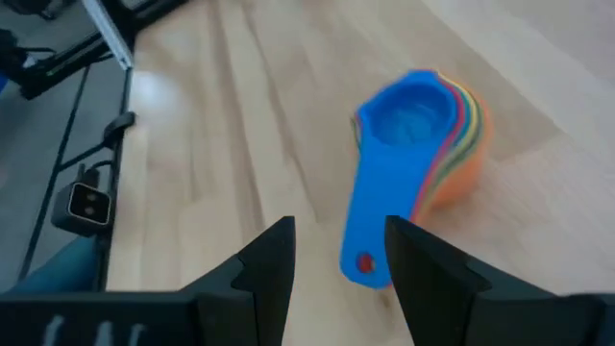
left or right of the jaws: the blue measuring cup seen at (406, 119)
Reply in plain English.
Hmm, right.
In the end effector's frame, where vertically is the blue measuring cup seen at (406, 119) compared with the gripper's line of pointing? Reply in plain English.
Shift 1.8 cm up to line up.
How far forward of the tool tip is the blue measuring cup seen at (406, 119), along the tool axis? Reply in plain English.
10.5 cm.
